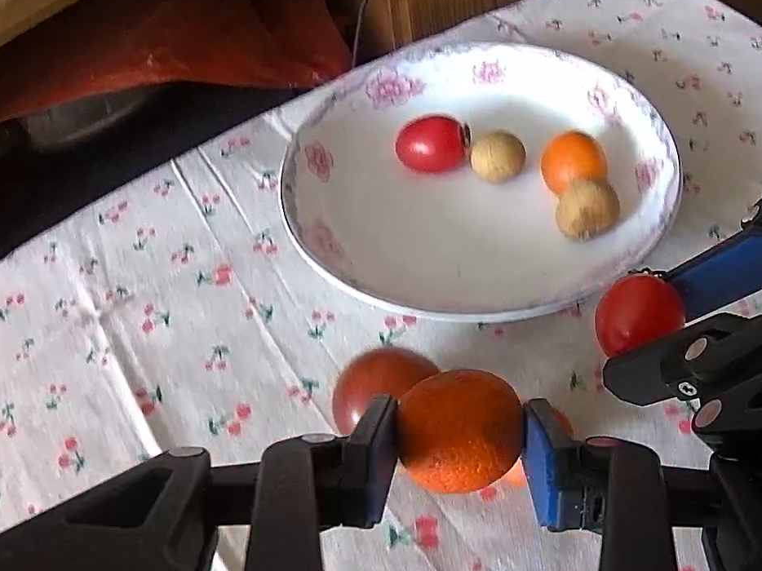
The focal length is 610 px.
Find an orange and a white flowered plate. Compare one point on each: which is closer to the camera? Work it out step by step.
Orange: at (462, 418), depth ≈ 13.6 cm
White flowered plate: at (453, 245), depth ≈ 27.1 cm
Comparison: 13.6 < 27.1
Closer: orange
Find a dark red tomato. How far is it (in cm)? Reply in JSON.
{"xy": [643, 308], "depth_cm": 17.7}
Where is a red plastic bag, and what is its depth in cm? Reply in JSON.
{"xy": [235, 10], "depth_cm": 41.7}
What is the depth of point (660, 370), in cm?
15.8
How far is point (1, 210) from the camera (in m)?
0.342
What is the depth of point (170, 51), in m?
0.345
